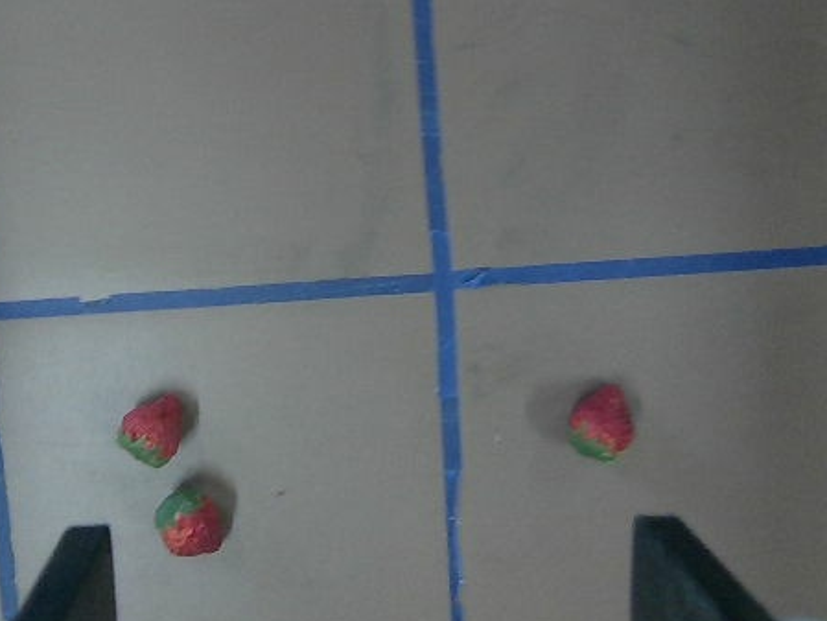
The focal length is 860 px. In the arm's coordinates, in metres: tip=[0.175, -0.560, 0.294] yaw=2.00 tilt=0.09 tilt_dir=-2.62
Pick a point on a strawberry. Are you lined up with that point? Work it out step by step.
Strawberry: at (601, 426)
Spot straight below the gripper: (337, 338)
Offset right in the image: about 0.129 m
Offset up in the image: about -0.043 m
Image right, in the arm's axes = (cos(yaw), sin(yaw)) = (cos(2.00), sin(2.00)) = (-0.416, 0.909)
Image up, in the arm's axes = (-sin(yaw), cos(yaw)) = (-0.909, -0.416)
Move = offset right * image right + offset up * image up = 0.129 * (-0.416, 0.909) + (-0.043) * (-0.909, -0.416) = (-0.015, 0.135) m
New position = tip + move = (0.175, -0.560) + (-0.015, 0.135) = (0.160, -0.425) m
Length of the move = sqrt((-0.015)^2 + 0.135^2) = 0.136 m
Lined up (within 0.02 m)? 0.136 >= 0.02, so no
